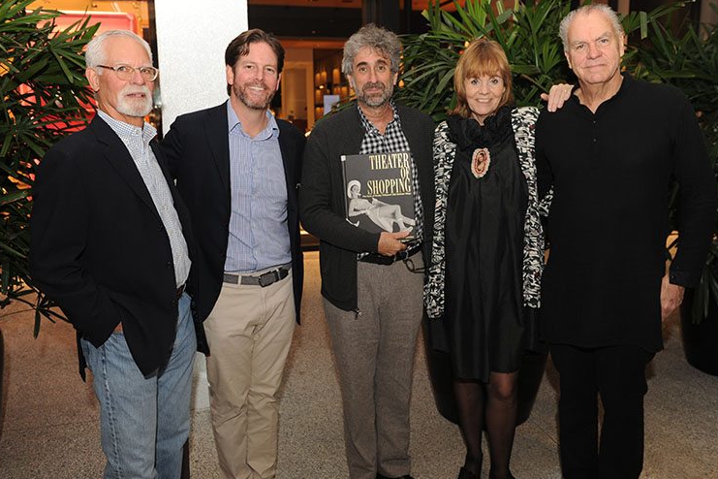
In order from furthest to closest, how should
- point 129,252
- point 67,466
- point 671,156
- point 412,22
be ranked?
point 412,22 > point 67,466 > point 671,156 > point 129,252

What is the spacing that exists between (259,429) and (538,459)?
1418 millimetres

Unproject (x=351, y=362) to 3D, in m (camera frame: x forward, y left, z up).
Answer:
(2.69, 0.03, -0.51)

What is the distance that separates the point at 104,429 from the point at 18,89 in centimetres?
197

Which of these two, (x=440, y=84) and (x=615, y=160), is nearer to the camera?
(x=615, y=160)

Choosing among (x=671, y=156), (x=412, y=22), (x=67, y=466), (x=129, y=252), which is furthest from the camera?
(x=412, y=22)

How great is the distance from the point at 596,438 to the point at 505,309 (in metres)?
0.66

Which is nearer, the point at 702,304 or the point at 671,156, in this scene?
the point at 671,156

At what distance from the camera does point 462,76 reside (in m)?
2.57

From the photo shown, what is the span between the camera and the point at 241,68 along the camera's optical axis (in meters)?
2.45

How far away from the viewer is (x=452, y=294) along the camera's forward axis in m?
2.62

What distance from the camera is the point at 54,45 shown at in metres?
3.09

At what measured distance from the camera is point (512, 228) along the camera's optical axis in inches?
99.5

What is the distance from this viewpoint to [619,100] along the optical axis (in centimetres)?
234

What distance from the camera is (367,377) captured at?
8.94 feet

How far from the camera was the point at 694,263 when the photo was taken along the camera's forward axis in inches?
91.6

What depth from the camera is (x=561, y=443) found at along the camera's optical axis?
8.84 feet

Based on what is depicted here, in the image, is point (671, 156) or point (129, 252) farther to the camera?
point (671, 156)

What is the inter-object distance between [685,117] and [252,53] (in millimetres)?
1595

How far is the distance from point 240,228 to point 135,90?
2.31 feet

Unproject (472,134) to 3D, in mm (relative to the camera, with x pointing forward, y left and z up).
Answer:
(2541, -446, 414)

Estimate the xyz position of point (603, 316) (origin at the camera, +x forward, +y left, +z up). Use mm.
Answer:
(2409, -912, -287)

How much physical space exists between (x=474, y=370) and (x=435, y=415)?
1.21 m
